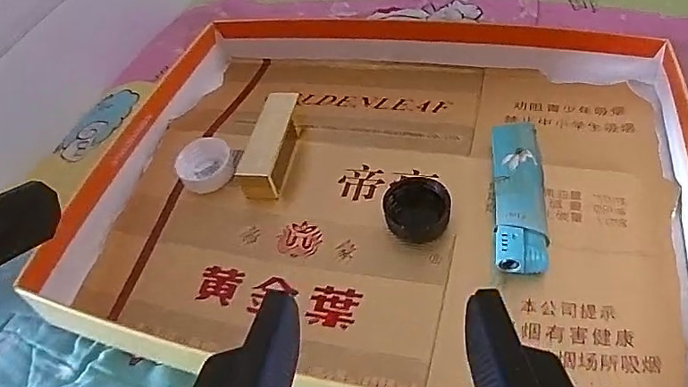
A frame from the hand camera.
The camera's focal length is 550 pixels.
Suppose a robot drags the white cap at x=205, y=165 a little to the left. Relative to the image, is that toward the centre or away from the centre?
away from the centre
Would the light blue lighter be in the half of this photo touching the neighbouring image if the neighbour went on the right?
yes
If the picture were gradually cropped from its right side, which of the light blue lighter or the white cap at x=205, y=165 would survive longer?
the white cap
